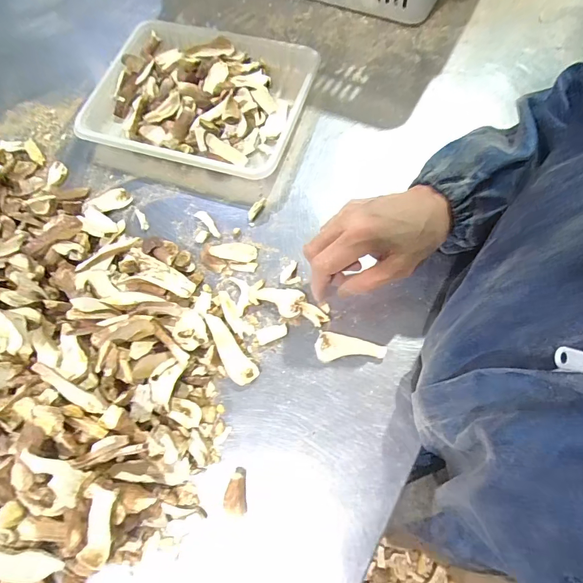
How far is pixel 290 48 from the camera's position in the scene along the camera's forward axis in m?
0.473

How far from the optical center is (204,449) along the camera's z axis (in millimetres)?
333

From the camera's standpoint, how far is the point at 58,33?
1.834 feet

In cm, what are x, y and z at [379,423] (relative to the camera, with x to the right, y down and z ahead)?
(8.0, 12.1, 34.2)

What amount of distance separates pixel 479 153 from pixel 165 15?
0.547m

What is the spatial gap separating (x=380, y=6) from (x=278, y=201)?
302mm

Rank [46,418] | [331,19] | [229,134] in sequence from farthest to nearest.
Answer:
[331,19] > [229,134] > [46,418]

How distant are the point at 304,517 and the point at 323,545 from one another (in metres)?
0.025

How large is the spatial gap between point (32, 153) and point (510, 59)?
60.9 cm

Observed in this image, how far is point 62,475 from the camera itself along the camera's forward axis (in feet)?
0.909

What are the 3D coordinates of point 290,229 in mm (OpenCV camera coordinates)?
(-1, -69, 421)

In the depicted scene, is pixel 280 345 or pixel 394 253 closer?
pixel 394 253

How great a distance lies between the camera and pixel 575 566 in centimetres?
16.8

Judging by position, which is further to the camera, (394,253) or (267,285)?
(267,285)

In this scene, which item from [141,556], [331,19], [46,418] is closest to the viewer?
[46,418]

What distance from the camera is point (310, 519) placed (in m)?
0.323

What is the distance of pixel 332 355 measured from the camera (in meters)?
0.363

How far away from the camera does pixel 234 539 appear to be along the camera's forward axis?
12.63 inches

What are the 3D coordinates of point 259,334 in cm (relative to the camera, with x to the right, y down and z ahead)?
(-3.2, 4.3, 37.5)

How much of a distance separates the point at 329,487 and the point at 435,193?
26.7 centimetres

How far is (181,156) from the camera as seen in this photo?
425 mm

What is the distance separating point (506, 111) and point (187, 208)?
0.416 metres

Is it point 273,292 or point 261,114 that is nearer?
point 273,292
